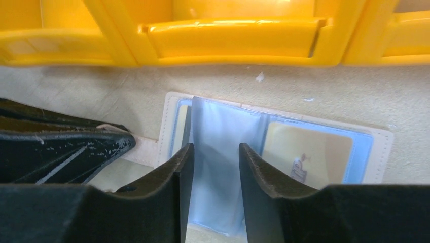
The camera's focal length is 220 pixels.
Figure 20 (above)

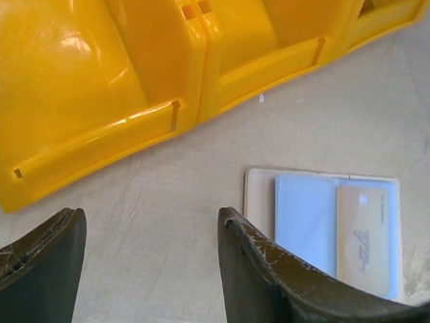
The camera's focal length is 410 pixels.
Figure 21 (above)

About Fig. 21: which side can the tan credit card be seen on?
Right.
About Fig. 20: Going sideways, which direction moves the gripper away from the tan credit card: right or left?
Left.
